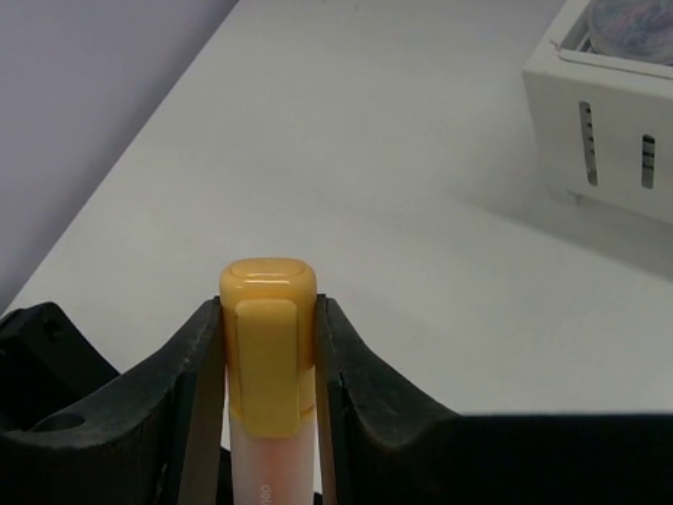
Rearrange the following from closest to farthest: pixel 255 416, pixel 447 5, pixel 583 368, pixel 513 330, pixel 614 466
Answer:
pixel 614 466 → pixel 255 416 → pixel 583 368 → pixel 513 330 → pixel 447 5

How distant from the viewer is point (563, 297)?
370mm

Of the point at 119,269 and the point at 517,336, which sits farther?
the point at 119,269

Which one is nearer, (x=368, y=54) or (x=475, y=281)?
(x=475, y=281)

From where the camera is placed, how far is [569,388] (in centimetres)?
34.5

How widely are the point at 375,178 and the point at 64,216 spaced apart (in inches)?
15.35

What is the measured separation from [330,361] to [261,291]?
37mm

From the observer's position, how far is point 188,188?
572 mm

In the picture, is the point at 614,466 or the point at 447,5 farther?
the point at 447,5

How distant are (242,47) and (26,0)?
0.745ft

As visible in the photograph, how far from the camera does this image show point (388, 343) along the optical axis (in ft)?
1.328

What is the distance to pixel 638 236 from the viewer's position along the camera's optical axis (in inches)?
14.51

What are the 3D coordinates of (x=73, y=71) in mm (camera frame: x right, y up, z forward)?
(-285, 196, 592)

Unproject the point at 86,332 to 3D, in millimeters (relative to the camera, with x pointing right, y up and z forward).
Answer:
(-244, -78, 541)

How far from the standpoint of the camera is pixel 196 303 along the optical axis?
1.633ft

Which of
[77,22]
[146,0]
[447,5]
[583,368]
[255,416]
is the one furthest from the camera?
[146,0]

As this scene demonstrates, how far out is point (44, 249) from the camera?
2.105 feet

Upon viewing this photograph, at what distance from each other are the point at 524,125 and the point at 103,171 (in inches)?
18.67

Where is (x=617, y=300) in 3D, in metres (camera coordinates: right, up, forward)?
(0.168, -0.029, 0.357)

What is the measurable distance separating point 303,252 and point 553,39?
0.247 metres

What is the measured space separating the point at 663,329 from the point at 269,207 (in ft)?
1.025

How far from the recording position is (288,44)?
610mm

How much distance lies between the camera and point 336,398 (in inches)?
3.41
